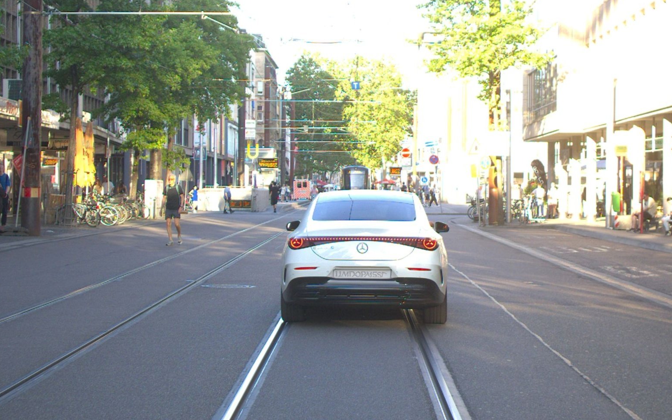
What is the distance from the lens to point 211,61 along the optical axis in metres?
61.4

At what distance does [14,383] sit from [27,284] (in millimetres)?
11228

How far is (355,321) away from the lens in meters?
16.5

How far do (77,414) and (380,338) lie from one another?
535 centimetres

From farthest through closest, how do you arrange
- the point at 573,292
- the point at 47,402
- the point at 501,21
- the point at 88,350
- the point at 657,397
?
the point at 501,21 > the point at 573,292 > the point at 88,350 > the point at 657,397 > the point at 47,402

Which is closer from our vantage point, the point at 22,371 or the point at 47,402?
the point at 47,402

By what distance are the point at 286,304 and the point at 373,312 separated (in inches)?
138

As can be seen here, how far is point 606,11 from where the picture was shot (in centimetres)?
6056

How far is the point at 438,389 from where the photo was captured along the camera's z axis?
11247 mm

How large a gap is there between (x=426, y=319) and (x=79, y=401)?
7.52 m

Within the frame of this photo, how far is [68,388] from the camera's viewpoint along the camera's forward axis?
36.3 feet

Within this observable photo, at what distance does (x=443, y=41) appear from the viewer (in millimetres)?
63677

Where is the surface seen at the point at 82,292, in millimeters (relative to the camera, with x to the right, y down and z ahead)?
(-3570, 1148, 20869)

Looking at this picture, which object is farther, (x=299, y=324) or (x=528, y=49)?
(x=528, y=49)

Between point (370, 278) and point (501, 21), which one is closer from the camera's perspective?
point (370, 278)

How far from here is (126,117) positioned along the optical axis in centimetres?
6264

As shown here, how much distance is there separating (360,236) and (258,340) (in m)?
1.54

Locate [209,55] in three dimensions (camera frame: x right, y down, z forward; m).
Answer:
(-5.26, -6.41, 61.83)

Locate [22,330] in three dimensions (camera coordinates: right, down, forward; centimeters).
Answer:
(-325, 125, 1542)

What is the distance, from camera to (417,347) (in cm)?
1398

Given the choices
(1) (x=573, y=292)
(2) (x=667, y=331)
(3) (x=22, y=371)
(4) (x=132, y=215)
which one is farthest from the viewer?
(4) (x=132, y=215)

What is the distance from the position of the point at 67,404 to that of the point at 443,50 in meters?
51.0

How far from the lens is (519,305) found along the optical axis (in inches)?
769
